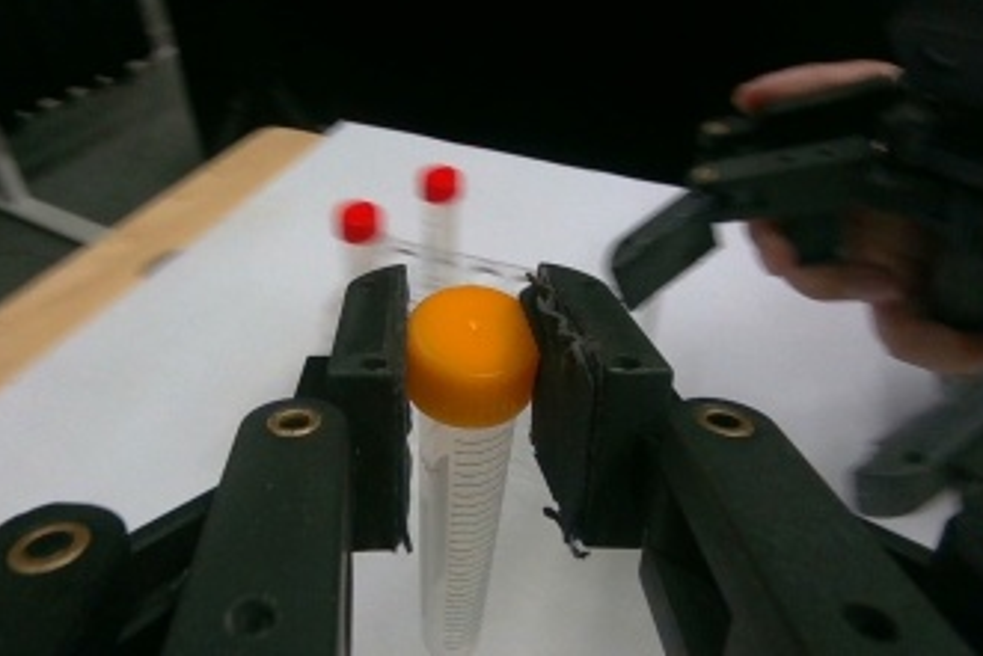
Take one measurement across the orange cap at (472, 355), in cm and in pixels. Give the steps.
Physical size ≈ 2.0 cm
Endpoints: (472, 286), (472, 425)
Apparent size = 425 - 286 = 139 px
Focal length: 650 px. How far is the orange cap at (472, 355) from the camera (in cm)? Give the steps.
Depth = focal length · physical size / apparent size = 650 · 2.0 / 139 = 9.4 cm
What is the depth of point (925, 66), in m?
0.18
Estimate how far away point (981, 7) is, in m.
0.16
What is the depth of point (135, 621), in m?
0.06
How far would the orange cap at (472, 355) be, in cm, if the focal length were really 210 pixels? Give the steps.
Depth = focal length · physical size / apparent size = 210 · 2.0 / 139 = 3.0 cm
